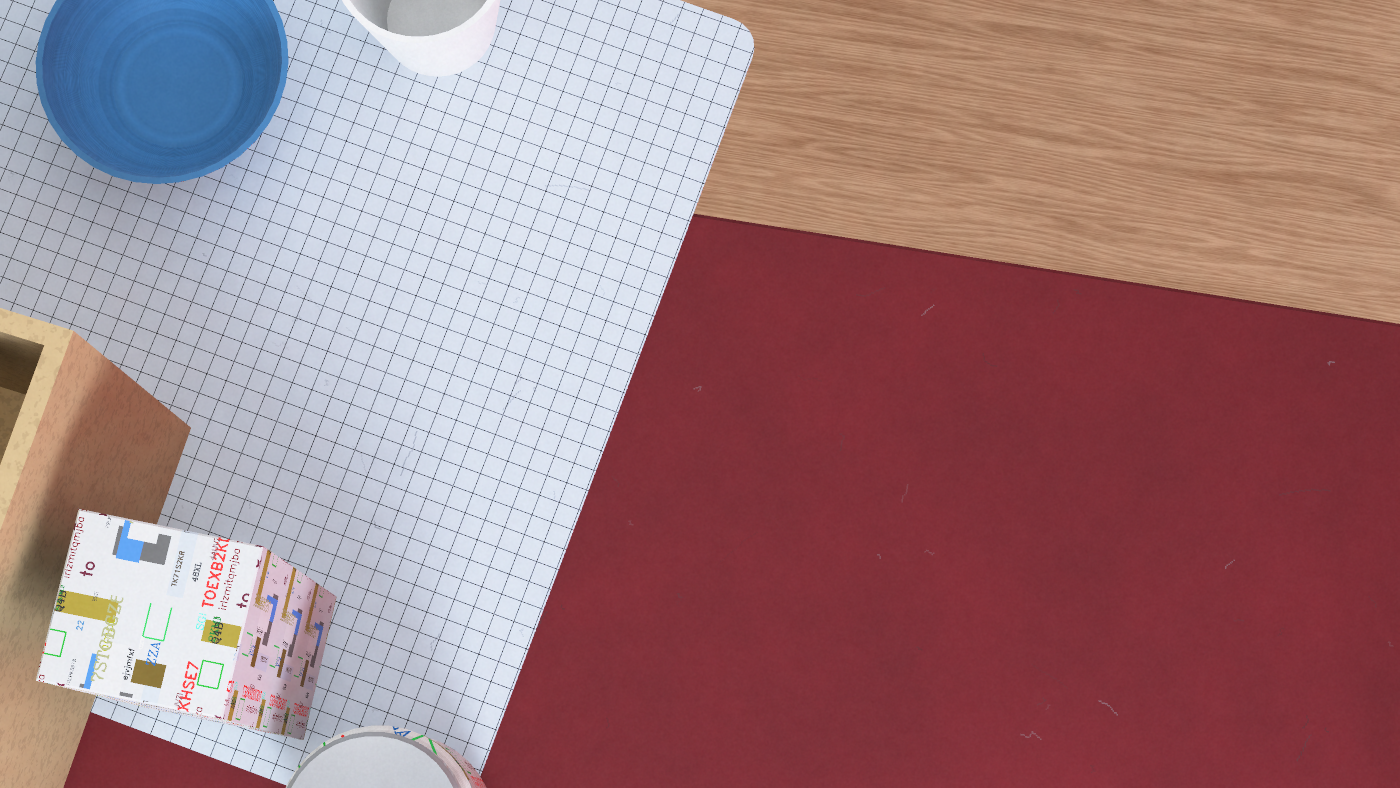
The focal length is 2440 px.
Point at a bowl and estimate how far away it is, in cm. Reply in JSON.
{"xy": [161, 82], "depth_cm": 116.6}
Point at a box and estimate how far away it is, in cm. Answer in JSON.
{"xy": [187, 625], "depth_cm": 92.7}
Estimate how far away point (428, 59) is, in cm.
112.7
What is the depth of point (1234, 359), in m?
1.149
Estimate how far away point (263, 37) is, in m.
1.154
